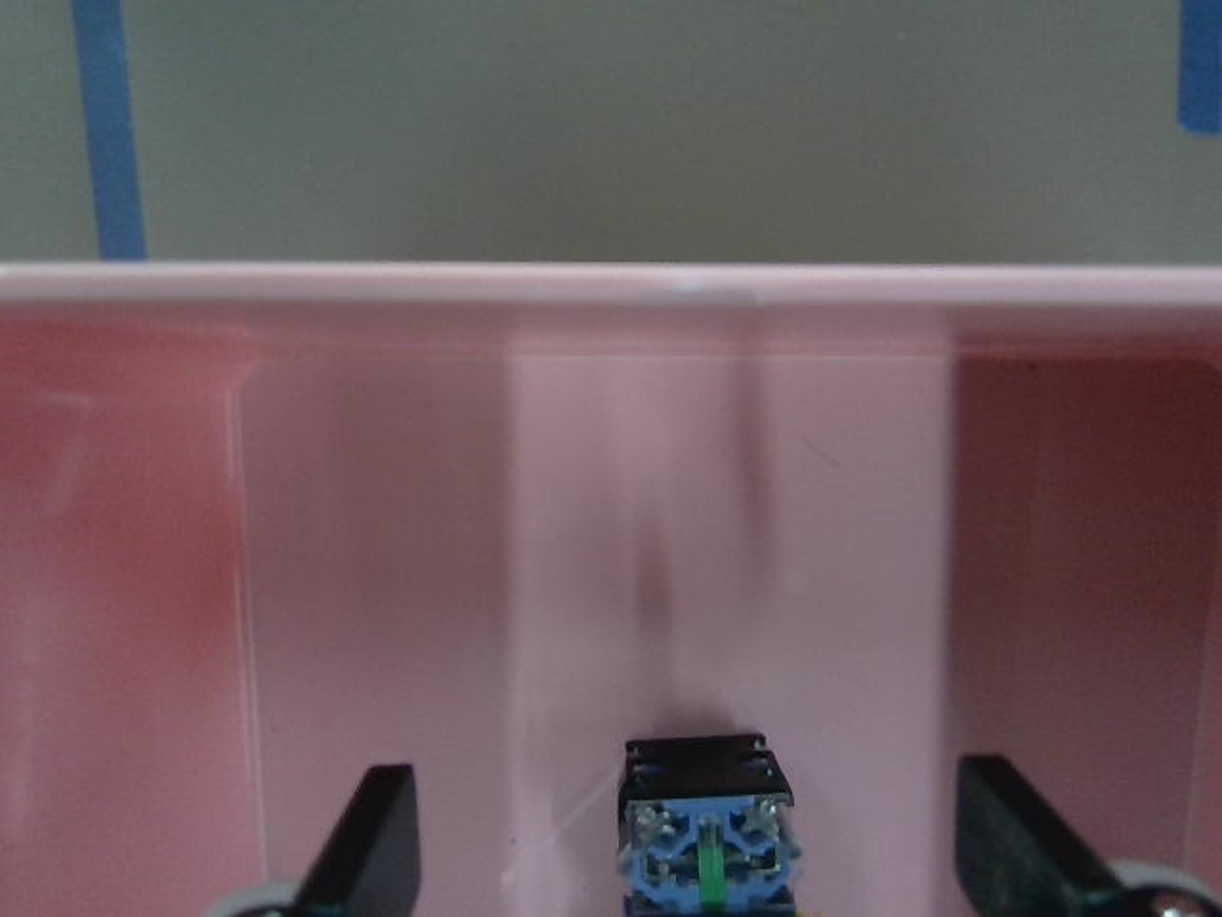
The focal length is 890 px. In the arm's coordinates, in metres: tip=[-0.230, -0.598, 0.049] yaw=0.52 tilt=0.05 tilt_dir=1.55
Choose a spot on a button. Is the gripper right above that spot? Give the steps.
Button: at (705, 841)
Where the gripper would land: (665, 706)
Offset right in the picture ≈ 0.006 m
Offset up in the picture ≈ -0.018 m
Picture right, in the arm's axes = (cos(yaw), sin(yaw)) = (cos(0.52), sin(0.52)) = (0.868, 0.497)
Picture up, in the arm's axes = (-sin(yaw), cos(yaw)) = (-0.497, 0.868)
Move = offset right × picture right + offset up × picture up = 0.006 × (0.868, 0.497) + (-0.018) × (-0.497, 0.868) = (0.014, -0.013) m
New position = tip + move = (-0.230, -0.598) + (0.014, -0.013) = (-0.216, -0.611) m
Length of the move = √(0.014² + (-0.013)²) = 0.019 m
Lined up (within 0.02 m)? 0.019 < 0.02, so yes
